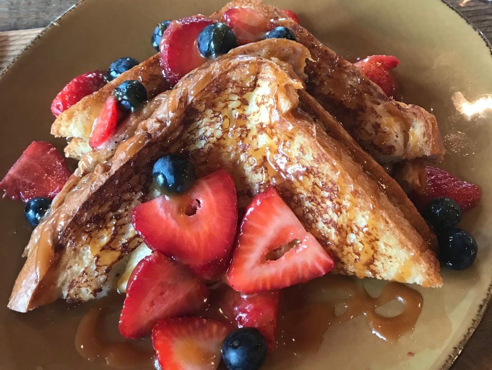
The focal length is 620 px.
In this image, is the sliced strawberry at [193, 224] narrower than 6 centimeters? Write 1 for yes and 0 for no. 1
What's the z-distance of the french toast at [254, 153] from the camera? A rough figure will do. 23 centimeters
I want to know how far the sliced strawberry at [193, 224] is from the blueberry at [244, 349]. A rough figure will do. 5 centimeters
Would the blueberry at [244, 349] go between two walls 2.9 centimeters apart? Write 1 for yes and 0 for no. 1
